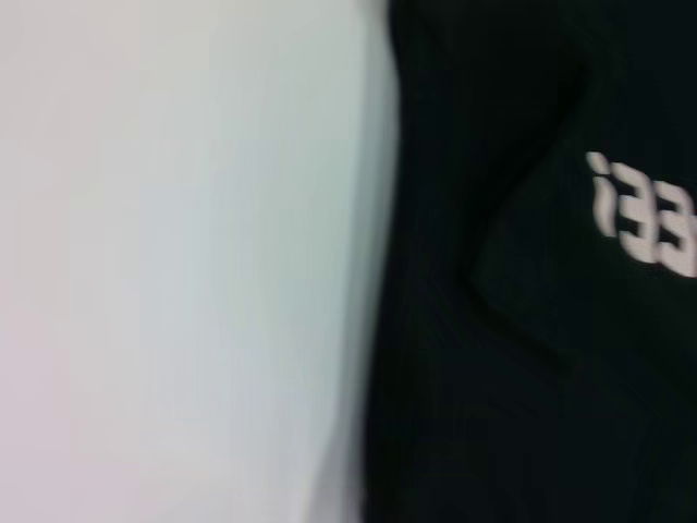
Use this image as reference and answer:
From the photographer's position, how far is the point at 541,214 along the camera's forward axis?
29.4 cm

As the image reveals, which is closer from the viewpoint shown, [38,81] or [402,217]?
[38,81]

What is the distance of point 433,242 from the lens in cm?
26.0

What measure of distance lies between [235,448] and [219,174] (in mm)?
88

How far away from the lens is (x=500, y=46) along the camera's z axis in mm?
291

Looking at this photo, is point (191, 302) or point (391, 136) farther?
point (391, 136)

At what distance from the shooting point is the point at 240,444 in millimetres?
204

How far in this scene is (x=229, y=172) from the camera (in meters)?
0.221

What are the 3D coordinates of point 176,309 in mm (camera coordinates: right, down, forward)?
(-50, 14, 201)

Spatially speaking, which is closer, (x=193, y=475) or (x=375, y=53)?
(x=193, y=475)

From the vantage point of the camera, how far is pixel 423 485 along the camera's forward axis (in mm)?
237

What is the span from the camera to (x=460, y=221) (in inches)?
10.58

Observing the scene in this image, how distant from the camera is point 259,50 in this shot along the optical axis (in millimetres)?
239

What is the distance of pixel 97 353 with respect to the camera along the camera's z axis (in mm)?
186

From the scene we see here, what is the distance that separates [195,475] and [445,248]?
127mm

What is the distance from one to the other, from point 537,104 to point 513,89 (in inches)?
0.52

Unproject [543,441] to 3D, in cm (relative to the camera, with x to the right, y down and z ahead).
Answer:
(8.1, 7.1, 26.7)

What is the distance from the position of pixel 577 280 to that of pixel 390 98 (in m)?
0.119

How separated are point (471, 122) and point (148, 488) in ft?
0.634

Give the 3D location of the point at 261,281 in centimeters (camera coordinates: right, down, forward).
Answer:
(-2.6, 0.5, 22.0)

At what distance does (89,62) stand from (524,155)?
179mm
